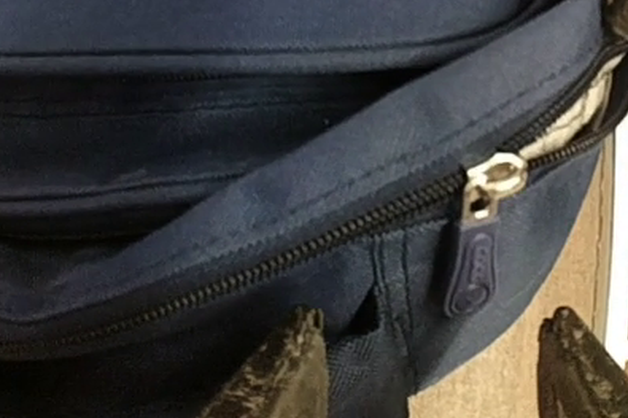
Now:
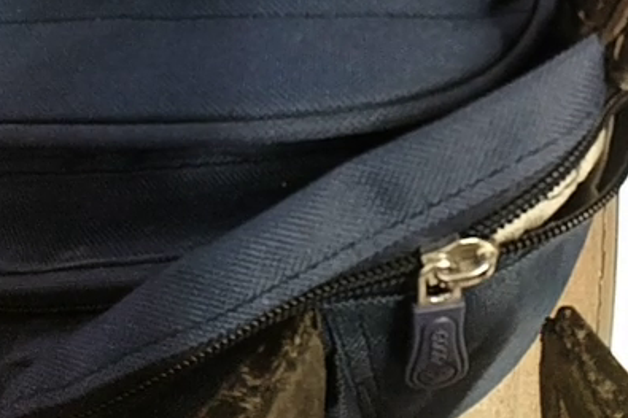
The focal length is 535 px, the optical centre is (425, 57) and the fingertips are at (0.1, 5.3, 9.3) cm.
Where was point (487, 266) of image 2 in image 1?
[518, 179]
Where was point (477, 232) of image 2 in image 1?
[510, 147]
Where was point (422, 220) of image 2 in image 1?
[464, 137]
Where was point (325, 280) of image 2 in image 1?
[380, 191]
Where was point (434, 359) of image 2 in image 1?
[473, 279]
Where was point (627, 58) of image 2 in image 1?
[619, 4]
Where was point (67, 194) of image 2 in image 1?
[123, 130]
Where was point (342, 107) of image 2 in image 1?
[386, 44]
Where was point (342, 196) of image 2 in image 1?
[394, 116]
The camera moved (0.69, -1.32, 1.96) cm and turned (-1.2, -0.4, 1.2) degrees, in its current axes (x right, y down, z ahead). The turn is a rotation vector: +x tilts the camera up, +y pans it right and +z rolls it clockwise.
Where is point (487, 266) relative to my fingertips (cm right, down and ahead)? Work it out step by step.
Same point in image 1: (518, 179)
Lens distortion: too large to triangulate
Depth by eye ~ 8.5 cm
Right of the camera ~ 1.0 cm
Down from the camera ~ 3.5 cm
From the fingertips = (right, down, depth) - fingertips = (1.0, 3.5, 8.5) - (0.1, 5.3, 9.3) = (0.9, -1.8, -0.8) cm
Between the fingers? no
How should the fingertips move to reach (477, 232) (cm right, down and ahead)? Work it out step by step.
Same point in image 1: (510, 147)
Lens distortion: small
With the camera's turn undone = (510, 147) rotated by (1.2, 0.4, -1.2) degrees = (515, 134)
Disparity in y = 134 - 232 = -98 px
Pixels from centre = 134 - 57 = 77 px
Depth = (focal length * move down - pixels from centre * move ahead) / disparity = (535 * (-1.32) - 77 * 1.96) / (-98) = (-706.2 - 150.92) / (-98) = -857.12 / (-98) = 8.7 cm
Right of the camera = (x - centre x) * depth / focal length = (477 - 425) * 8.7 / 535 = 0.8 cm
Down from the camera = (y - centre y) * depth / focal length = (232 - 57) * 8.7 / 535 = 2.8 cm
From the fingertips = (right, down, depth) - fingertips = (0.8, 2.8, 8.7) - (0.1, 5.3, 9.3) = (0.7, -2.5, -0.6) cm
Between the fingers? no
